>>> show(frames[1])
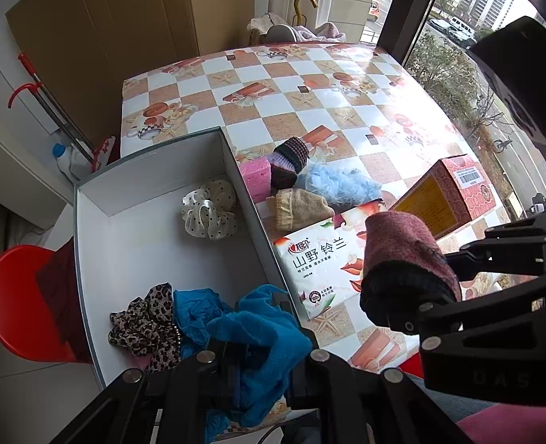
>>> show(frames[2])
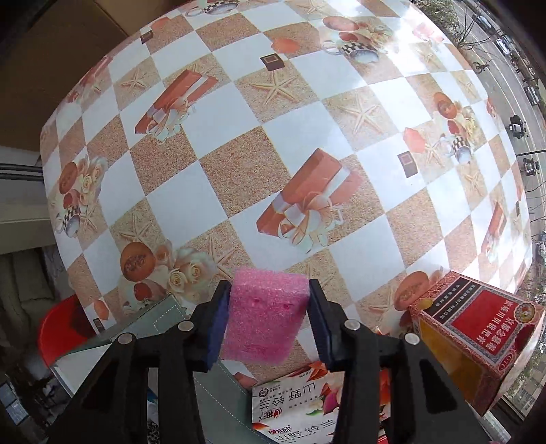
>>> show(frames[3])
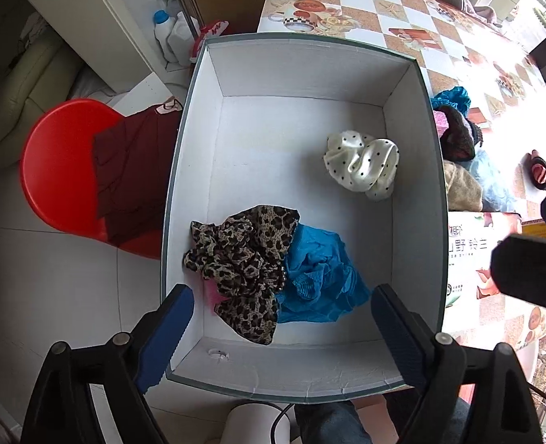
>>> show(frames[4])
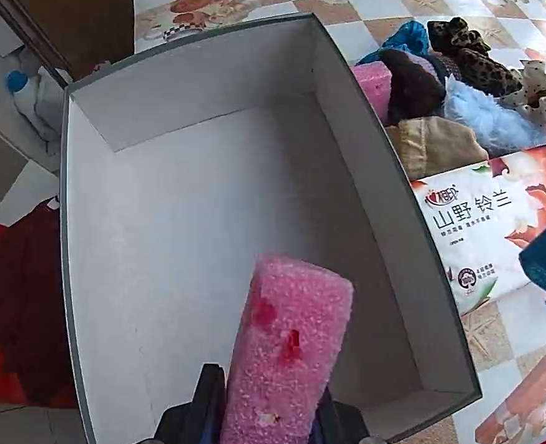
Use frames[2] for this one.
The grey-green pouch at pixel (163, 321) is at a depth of 155 millimetres.
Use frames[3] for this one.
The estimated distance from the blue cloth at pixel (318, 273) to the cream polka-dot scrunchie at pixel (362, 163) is 99 millimetres.
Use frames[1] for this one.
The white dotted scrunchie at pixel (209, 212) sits 269 millimetres from the camera.
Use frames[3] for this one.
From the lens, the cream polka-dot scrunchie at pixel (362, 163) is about 192 millimetres away.
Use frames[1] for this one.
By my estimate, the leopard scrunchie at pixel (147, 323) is 220 millimetres from the camera.
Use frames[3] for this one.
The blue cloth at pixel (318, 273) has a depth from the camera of 201 millimetres.
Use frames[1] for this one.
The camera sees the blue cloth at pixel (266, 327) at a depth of 67 millimetres.
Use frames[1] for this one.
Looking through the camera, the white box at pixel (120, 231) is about 311 millimetres away.
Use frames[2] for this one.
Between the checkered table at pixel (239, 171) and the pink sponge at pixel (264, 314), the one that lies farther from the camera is the checkered table.
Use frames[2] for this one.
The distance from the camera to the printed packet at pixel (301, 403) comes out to 142 millimetres.
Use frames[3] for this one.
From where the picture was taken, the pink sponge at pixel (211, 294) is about 229 millimetres away.
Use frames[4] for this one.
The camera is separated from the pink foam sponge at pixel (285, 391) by 80 millimetres.
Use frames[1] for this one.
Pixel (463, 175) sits 216 millimetres from the camera.
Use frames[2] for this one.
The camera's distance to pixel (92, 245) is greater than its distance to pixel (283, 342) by 75 millimetres.
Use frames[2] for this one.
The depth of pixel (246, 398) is 186 millimetres.
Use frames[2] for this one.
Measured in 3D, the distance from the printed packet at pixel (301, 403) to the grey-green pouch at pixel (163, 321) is 143 millimetres.
